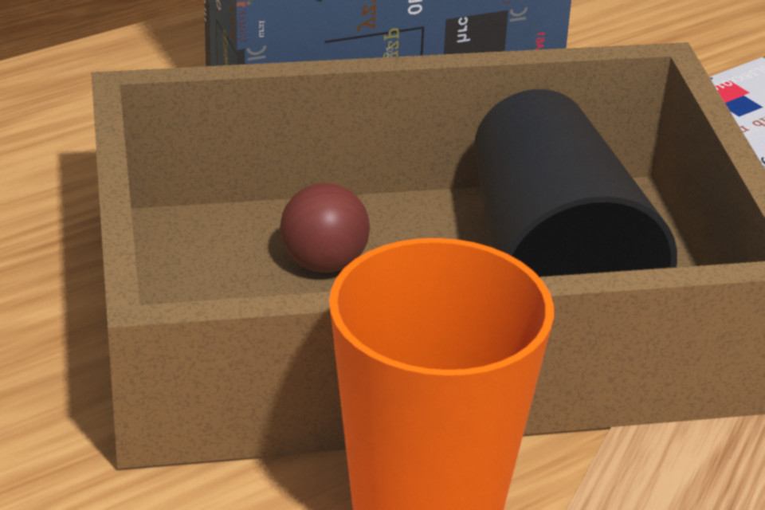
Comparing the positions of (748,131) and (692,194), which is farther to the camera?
(748,131)

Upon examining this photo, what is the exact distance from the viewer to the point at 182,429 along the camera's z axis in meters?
0.744

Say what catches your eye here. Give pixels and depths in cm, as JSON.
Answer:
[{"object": "ball", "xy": [324, 227], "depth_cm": 83.5}]

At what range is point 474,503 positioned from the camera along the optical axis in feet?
2.249

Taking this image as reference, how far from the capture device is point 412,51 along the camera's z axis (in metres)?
0.953

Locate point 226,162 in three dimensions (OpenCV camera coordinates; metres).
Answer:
(-0.078, -0.046, 0.894)

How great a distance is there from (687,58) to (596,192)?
0.150 m

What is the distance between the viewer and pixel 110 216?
0.769 metres

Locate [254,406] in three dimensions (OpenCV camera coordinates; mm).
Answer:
(-53, 63, 744)

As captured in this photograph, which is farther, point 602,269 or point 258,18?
point 258,18

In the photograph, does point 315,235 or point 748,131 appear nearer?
point 315,235

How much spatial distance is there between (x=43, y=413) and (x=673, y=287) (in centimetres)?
27.6

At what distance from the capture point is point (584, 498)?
2.451ft

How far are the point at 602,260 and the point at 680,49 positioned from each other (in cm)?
12.7

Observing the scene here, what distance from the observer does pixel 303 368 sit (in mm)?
736

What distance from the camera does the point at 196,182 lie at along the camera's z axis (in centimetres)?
89.8

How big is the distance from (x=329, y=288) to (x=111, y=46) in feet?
0.880

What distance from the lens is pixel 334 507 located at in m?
0.740
